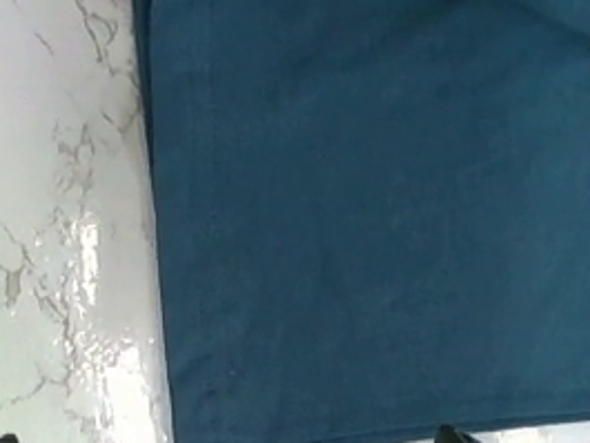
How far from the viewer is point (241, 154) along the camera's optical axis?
0.268 meters

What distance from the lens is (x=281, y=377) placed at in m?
0.274

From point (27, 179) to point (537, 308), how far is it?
0.539 feet

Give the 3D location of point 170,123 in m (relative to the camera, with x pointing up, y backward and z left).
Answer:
(0.029, -0.264, 0.037)

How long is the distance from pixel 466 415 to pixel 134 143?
0.445ft

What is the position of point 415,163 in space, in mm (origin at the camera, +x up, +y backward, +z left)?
(17, -275, -36)

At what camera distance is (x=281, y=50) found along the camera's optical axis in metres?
0.267

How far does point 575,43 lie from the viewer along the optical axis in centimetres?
27.7

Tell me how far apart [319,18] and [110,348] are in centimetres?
11.8

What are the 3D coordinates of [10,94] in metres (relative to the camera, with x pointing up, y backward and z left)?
(0.038, -0.263, 0.085)

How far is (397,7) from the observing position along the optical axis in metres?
0.271

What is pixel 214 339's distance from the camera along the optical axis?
0.271m

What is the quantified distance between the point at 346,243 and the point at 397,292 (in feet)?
0.074

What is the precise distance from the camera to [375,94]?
272 mm

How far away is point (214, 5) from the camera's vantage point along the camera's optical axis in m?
0.262

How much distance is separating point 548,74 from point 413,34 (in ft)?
0.142

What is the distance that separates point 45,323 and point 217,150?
76 mm

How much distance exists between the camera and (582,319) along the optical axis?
0.930ft
